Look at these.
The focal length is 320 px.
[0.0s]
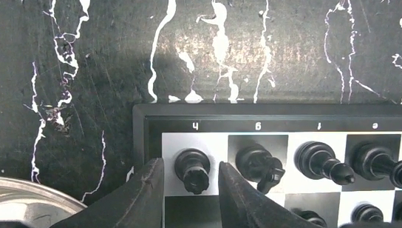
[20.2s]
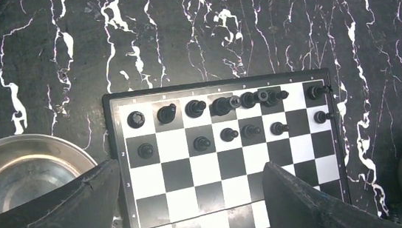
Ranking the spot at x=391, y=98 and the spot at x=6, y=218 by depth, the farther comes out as the spot at x=391, y=98.
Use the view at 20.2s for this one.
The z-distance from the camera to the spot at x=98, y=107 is 0.33 m.
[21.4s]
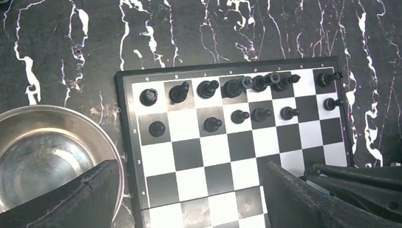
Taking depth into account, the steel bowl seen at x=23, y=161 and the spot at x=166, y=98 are 0.15 m apart.
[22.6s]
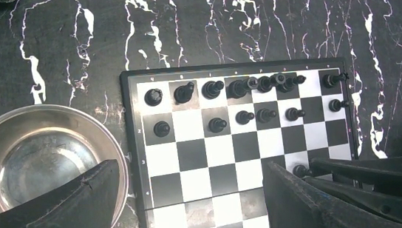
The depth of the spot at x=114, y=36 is 0.34 m.
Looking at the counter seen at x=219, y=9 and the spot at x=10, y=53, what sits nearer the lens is the spot at x=10, y=53.
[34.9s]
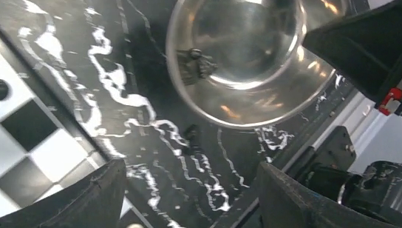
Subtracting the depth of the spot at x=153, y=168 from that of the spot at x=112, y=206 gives -0.19 m.
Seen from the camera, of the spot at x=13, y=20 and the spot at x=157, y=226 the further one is the spot at x=157, y=226.
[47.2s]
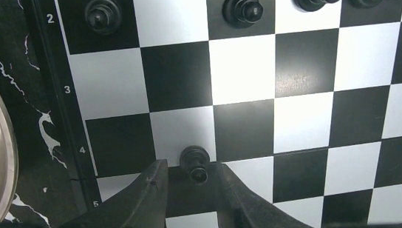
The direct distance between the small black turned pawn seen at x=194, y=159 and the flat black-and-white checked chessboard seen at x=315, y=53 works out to 0.08 m.
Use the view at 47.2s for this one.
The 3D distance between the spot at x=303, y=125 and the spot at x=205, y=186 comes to 0.06 m.
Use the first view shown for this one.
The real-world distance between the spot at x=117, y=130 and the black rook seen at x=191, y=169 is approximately 0.05 m.
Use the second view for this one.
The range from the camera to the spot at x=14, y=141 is 0.27 m.
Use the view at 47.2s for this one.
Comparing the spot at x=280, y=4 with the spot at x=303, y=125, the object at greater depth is the spot at x=303, y=125.
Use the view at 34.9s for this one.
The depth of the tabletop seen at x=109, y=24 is 0.29 m.
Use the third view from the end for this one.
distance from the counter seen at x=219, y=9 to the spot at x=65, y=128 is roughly 0.22 m
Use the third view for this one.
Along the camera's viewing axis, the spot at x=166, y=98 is 0.34 m out.
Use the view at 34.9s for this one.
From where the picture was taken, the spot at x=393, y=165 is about 0.36 m away.
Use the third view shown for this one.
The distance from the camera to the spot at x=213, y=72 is 0.36 m.
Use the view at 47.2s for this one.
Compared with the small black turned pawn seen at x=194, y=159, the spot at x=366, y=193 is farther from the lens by 0.03 m.
